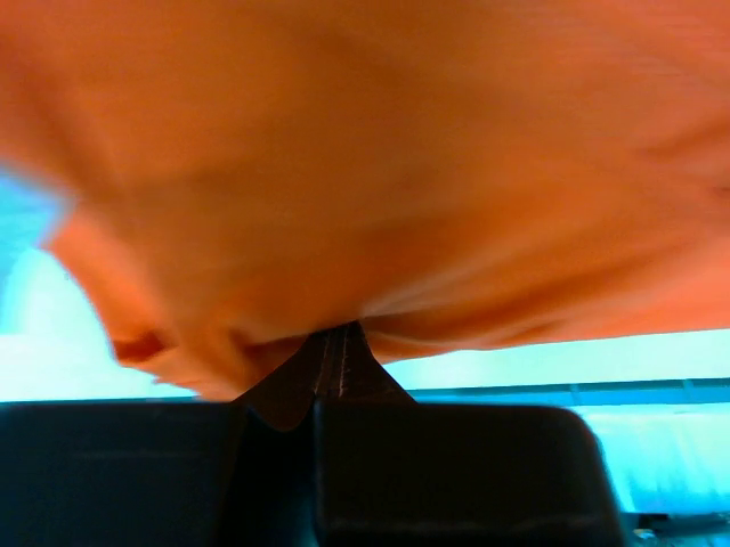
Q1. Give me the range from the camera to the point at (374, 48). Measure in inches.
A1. Around 2.9in.

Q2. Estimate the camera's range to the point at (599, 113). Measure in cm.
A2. Roughly 8.1cm from the viewpoint.

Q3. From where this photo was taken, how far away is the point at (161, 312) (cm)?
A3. The camera is 14.7cm from the point at (161, 312).

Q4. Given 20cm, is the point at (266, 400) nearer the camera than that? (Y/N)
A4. Y

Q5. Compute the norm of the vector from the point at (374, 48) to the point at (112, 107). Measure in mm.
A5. Somewhere around 52mm.

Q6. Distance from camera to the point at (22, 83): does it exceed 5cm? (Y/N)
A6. Y

